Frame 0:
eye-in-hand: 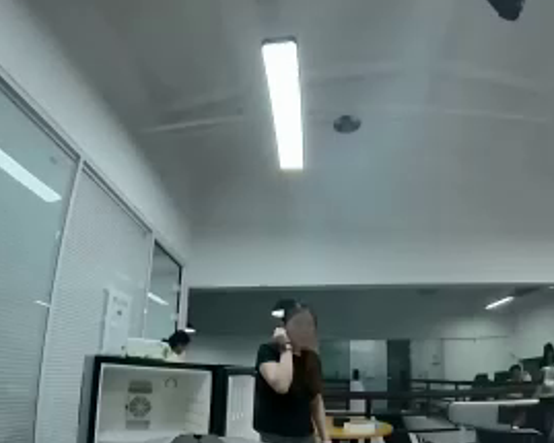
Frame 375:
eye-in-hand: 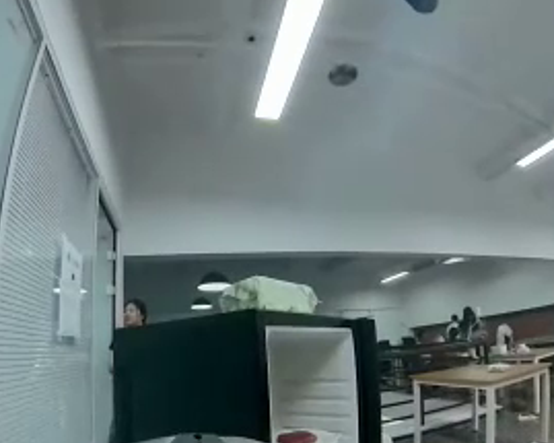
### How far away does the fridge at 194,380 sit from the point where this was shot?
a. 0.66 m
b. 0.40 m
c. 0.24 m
b

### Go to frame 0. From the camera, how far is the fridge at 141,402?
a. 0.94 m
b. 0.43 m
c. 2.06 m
a

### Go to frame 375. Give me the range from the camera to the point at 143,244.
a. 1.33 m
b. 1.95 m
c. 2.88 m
c

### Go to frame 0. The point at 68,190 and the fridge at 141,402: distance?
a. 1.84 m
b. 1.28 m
b

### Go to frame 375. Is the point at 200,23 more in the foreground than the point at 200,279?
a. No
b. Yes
b

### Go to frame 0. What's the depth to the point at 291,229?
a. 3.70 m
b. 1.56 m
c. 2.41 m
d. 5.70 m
a

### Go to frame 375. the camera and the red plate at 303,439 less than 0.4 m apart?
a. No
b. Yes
a

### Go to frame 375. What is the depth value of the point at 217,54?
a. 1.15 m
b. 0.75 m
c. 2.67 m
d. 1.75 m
c

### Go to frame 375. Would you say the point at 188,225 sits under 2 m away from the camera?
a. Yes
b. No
b

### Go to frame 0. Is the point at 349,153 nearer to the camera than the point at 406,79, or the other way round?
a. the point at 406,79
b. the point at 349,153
a

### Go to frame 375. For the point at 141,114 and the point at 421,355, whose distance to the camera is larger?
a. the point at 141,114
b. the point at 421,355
b

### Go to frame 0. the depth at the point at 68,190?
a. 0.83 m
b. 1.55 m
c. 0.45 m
b

